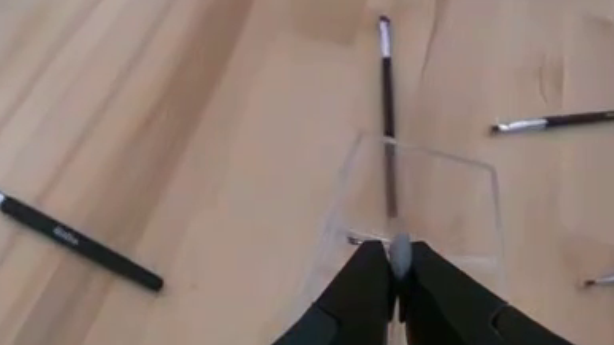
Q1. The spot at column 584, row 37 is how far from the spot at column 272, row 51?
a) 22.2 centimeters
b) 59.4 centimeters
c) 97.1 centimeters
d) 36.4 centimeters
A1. a) 22.2 centimeters

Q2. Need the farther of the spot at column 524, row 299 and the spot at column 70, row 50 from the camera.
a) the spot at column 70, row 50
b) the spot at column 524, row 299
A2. a) the spot at column 70, row 50

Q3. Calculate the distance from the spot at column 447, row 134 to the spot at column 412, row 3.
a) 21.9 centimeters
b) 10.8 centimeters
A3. b) 10.8 centimeters

